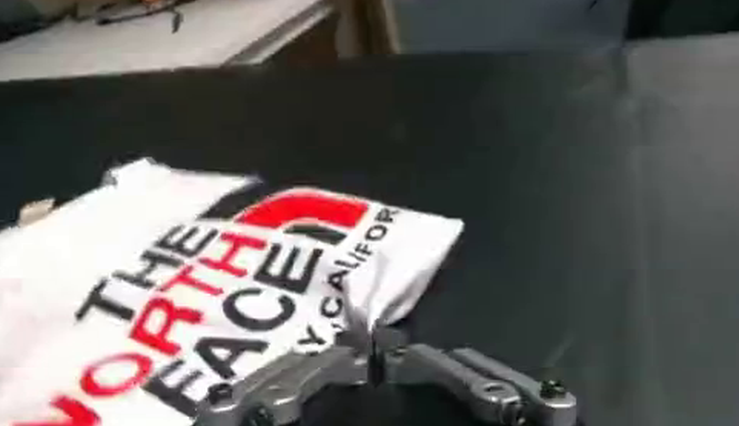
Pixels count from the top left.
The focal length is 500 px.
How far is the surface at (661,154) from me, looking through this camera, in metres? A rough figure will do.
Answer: 0.30 metres
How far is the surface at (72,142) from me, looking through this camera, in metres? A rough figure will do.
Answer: 0.57 metres
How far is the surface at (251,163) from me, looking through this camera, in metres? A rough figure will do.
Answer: 0.42 metres
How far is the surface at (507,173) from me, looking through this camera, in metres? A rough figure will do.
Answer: 0.33 metres
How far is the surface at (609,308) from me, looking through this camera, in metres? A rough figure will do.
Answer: 0.22 metres
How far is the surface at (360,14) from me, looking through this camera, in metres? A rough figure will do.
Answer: 1.16 metres
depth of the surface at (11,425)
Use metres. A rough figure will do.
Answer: 0.23 metres
